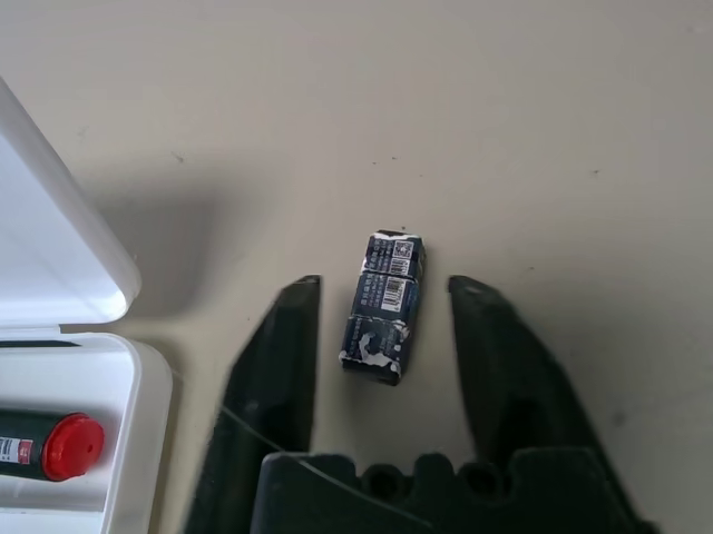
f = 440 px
need distance the small black block at x=381, y=306 to the surface at x=637, y=444
Use centimeters. Reply in plain English.

distance from the small black block at x=381, y=306 to the surface at x=637, y=444 is roughly 7.3 centimeters

Between the surface at x=608, y=384 and the surface at x=633, y=386, how far is it in centimeters? Reply in plain English.

The distance from the surface at x=633, y=386 to the surface at x=608, y=384 is 0.6 centimeters.

ok so the small black block at x=381, y=306 and the surface at x=121, y=223, which one is further away from the camera in this shot
Reply in plain English.

Between the surface at x=121, y=223 and the small black block at x=381, y=306, the one that lies farther from the camera is the surface at x=121, y=223.

Please tell me whether the surface at x=608, y=384 or the surface at x=259, y=357 is farther from the camera. Reply in plain English.

Looking at the surface at x=608, y=384 and the surface at x=259, y=357, the one further back is the surface at x=608, y=384.

If I'm looking through this camera, how far away is the surface at x=633, y=386 in centimeters? Reply in plain English.

Seen from the camera, the surface at x=633, y=386 lies at a depth of 11.4 centimeters.

How big is the depth gap between the surface at x=142, y=80 and the surface at x=29, y=241 in centimeters? Reply in plain English.

With the surface at x=29, y=241 set to zero depth, the surface at x=142, y=80 sits at 8.7 centimeters.

